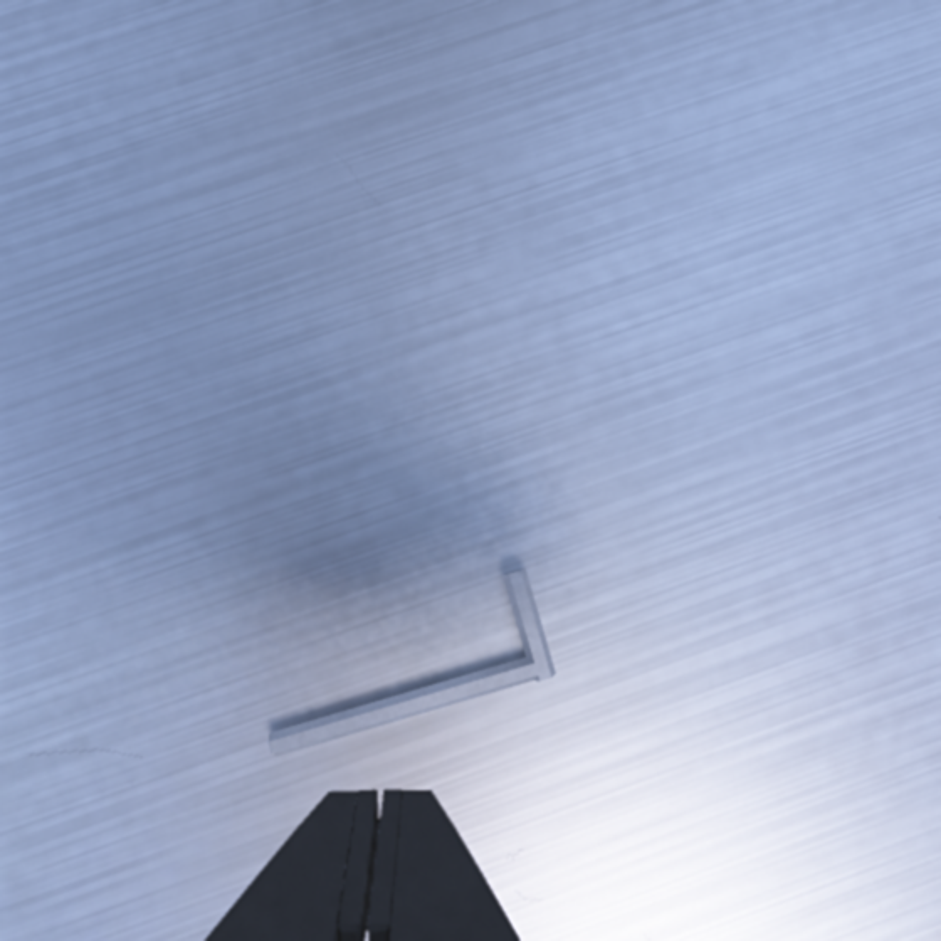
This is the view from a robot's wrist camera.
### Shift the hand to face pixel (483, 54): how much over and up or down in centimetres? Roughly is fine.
Right by 1 centimeter, up by 9 centimeters.

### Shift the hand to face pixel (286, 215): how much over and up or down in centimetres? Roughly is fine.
Left by 2 centimeters, up by 7 centimeters.

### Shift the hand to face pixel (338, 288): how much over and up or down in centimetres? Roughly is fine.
Left by 1 centimeter, up by 6 centimeters.

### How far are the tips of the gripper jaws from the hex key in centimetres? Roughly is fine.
3 centimeters.

